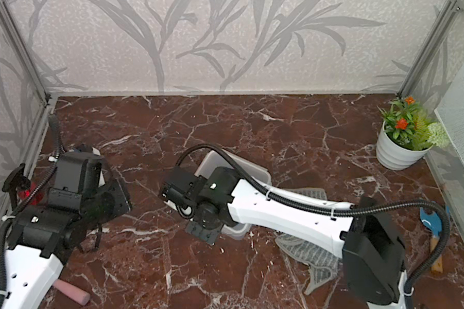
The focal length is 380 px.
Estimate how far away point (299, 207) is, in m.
0.54
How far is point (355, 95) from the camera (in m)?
1.25
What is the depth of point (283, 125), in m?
1.15
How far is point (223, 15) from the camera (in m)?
1.05
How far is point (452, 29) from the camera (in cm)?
103.6
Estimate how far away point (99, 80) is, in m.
1.24
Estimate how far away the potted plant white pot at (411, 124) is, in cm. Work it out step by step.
Edge pixels: (389, 100), (433, 147)
Physical size ≈ 15.6 cm
Apparent size = √((433 − 389)² + (147 − 100)²) = 64 px
Depth = focal length × physical size ÷ apparent size = 380 × 15.6 ÷ 64 = 92.6 cm
